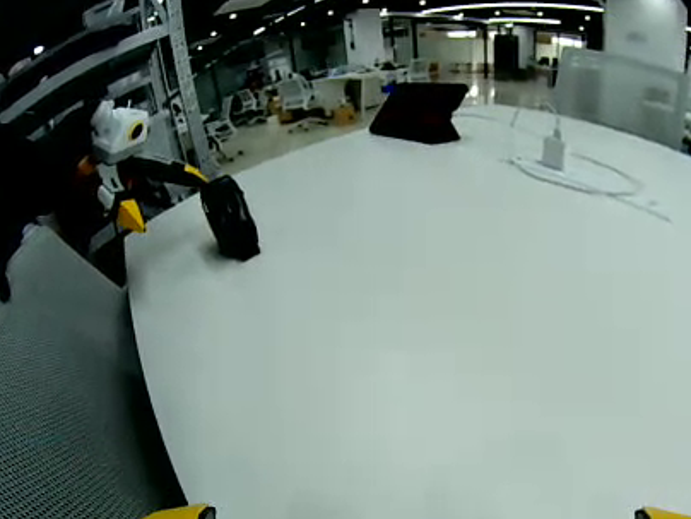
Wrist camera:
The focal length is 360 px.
Taking 530 mm as the threshold, is the tape measure at column 230, row 216 beyond it from the camera? True or false?

False

closer one? the spot at pixel column 483, row 394 / the spot at pixel column 207, row 242

spot at pixel column 483, row 394

Camera-to-spot at pixel column 688, row 262 range (mm)?

250

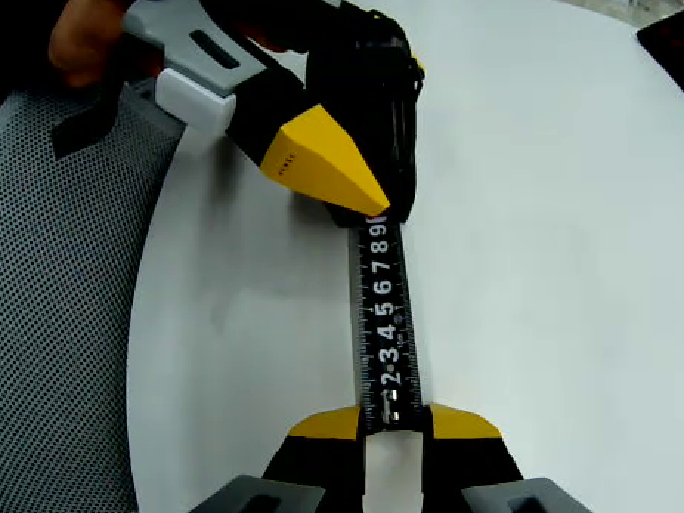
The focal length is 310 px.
Taking 70 mm as the threshold, is the spot at pixel column 474, row 351 beyond it from the camera? True or false?

True

closer one? the spot at pixel column 569, row 76 / the blade at column 384, row 320

blade at column 384, row 320

Camera-to-spot at pixel column 200, row 246 range (mm)?

175

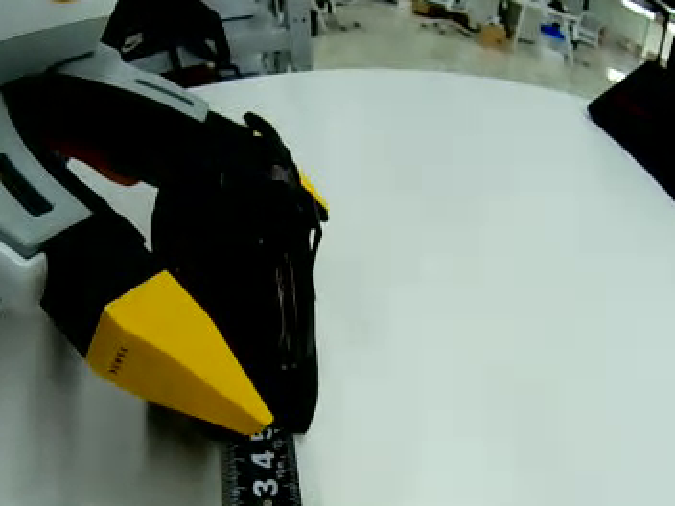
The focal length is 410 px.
Taking 50 mm as the threshold, is the blade at column 271, row 501 beyond it from the camera? True or false?

True

closer one? the spot at pixel column 386, row 56 / the spot at pixel column 486, row 470

spot at pixel column 486, row 470

Camera-to-spot at pixel column 545, row 167 range (mm)?

292

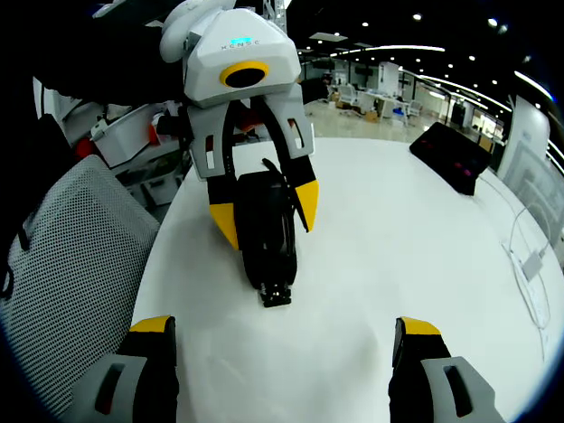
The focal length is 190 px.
Taking 200 mm as the threshold, is the tape measure at column 266, row 238 beyond it from the camera? True or false?

False

closer one? the spot at pixel column 371, row 311 / the spot at pixel column 385, row 83

spot at pixel column 371, row 311

Camera-to-spot at pixel column 165, row 183 range (mm)?

1219

